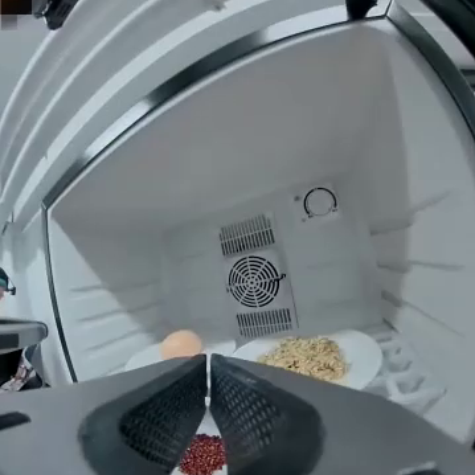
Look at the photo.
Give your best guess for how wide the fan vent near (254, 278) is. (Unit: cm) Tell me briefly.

The fan vent near (254, 278): about 8.2 centimeters.

